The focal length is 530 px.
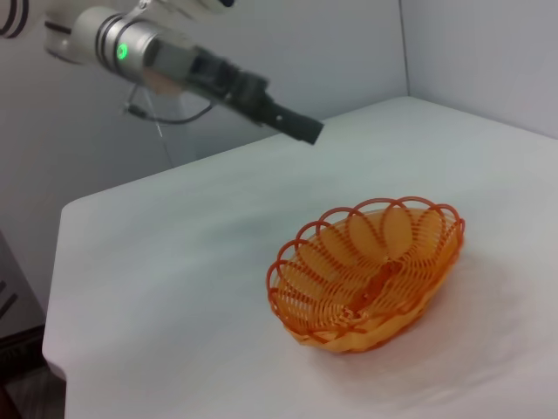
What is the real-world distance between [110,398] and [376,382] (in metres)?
0.20

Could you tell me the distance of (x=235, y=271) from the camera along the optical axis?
1.694ft

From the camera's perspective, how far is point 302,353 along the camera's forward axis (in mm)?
390

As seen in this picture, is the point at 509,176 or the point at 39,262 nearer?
the point at 509,176

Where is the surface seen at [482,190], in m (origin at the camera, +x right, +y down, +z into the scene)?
(0.204, -0.021, 0.549)

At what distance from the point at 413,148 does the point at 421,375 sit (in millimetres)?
403

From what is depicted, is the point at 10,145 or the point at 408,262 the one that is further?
the point at 10,145

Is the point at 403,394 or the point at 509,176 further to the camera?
the point at 509,176

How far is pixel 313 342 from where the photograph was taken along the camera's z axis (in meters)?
0.34

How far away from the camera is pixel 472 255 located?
0.45 metres

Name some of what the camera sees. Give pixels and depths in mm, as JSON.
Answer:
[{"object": "basket", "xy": [368, 271], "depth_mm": 439}]

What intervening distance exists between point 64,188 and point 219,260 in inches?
23.07

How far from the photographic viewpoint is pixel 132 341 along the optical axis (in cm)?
44.9

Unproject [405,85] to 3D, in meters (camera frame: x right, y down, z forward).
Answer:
(0.209, -0.217, 0.918)

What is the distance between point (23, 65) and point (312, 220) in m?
0.63

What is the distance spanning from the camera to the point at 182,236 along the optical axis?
61.2 cm

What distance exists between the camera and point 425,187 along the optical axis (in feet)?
1.92

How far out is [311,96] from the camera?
2.906 ft
